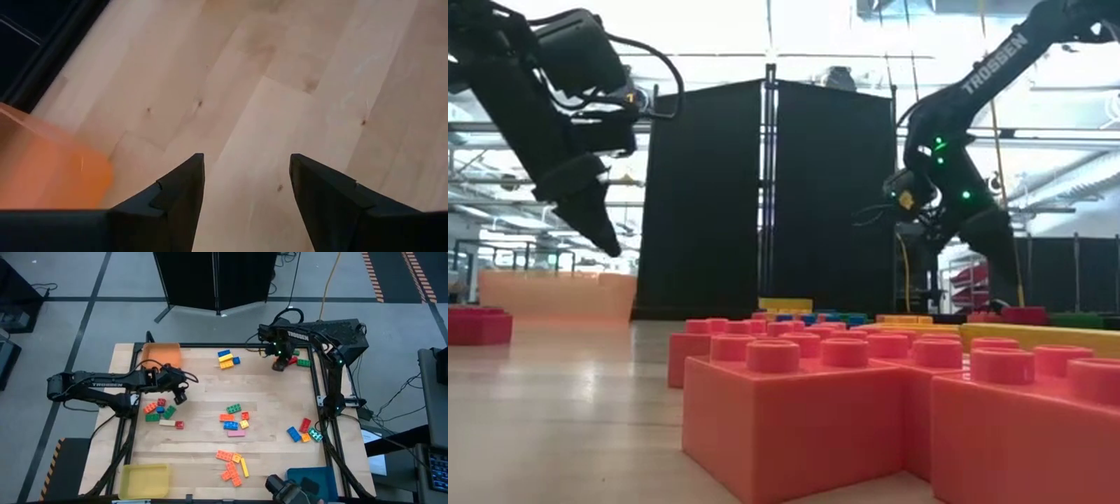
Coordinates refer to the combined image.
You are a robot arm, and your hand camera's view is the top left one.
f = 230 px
In the left-right direction, how far is the orange tray @ (49, 164) from the fingers?
A: left by 7.3 in
B: right by 7.3 in
Answer: A
Determine if the end effector, advanced 2 in along its pointing direction, would still be short of the orange tray @ (49, 164).
A: No
B: Yes
Answer: B
